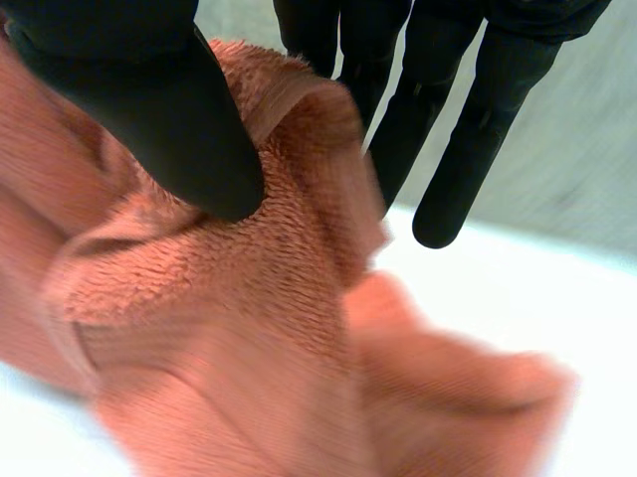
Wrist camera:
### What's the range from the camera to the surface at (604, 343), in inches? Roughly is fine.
Maybe 11 in.

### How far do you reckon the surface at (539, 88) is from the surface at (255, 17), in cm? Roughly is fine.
Somewhere around 50 cm.

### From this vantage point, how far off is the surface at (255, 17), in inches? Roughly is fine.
Somewhere near 28 in.

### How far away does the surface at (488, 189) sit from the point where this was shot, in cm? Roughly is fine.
Around 60 cm.

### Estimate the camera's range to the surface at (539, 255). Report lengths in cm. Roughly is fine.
Approximately 42 cm.

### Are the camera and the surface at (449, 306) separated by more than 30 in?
No

